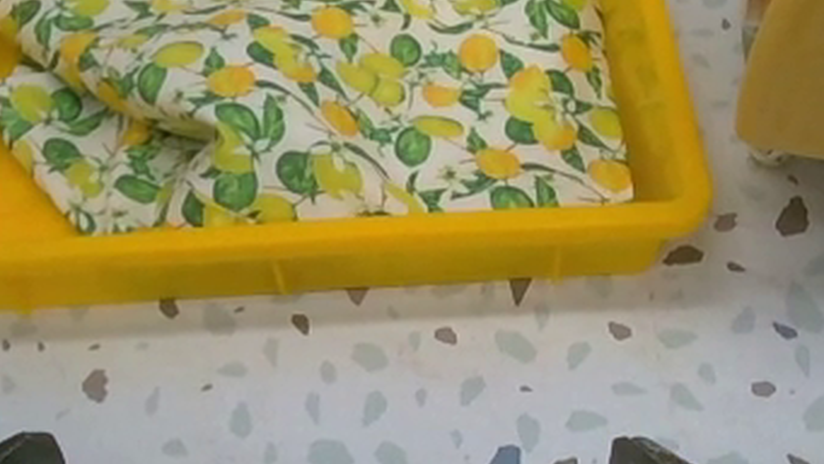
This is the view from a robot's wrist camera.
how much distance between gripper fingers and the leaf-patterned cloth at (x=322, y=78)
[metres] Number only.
0.335

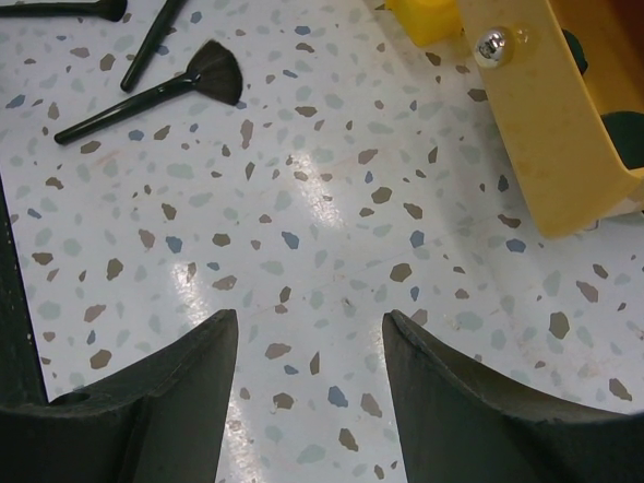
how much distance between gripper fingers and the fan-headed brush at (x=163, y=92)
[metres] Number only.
0.350

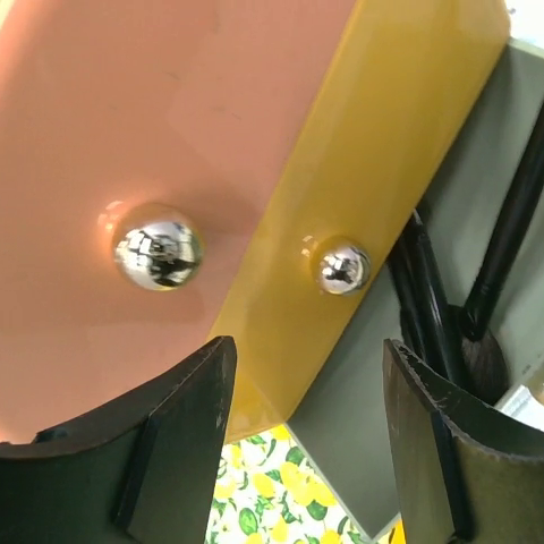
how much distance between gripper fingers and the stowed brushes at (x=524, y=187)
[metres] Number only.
0.111

